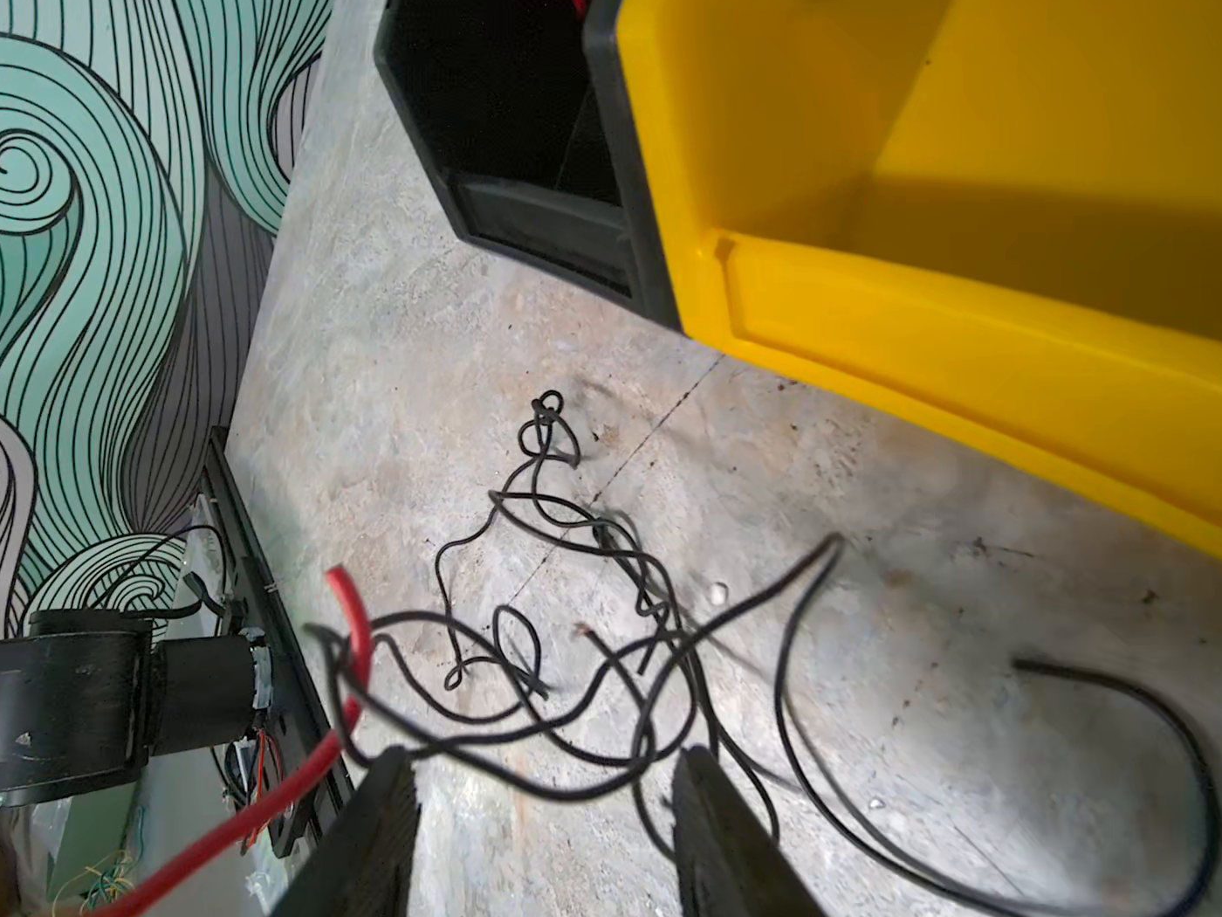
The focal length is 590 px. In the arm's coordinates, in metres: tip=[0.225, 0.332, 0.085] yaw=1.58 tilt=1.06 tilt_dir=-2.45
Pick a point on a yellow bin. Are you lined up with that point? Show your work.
Yellow bin: at (995, 148)
Where the gripper would land if it went straight down: (773, 719)
Error right in the picture ≈ 0.067 m
Error up in the picture ≈ 0.109 m
Picture right, in the arm's axes = (cos(yaw), sin(yaw)) = (cos(1.58), sin(1.58)) = (-0.009, 1.000)
Picture up, in the arm's axes = (-sin(yaw), cos(yaw)) = (-1.000, -0.009)
Move = error right × picture right + error up × picture up = 0.067 × (-0.009, 1.000) + 0.109 × (-1.000, -0.009) = (-0.110, 0.066) m
Target = tip + move = (0.225, 0.332) + (-0.110, 0.066) = (0.115, 0.398) m
Length of the move = √((-0.110)² + 0.066²) = 0.128 m
Lined up (within 0.02 m)? 0.128 ≥ 0.02, so no
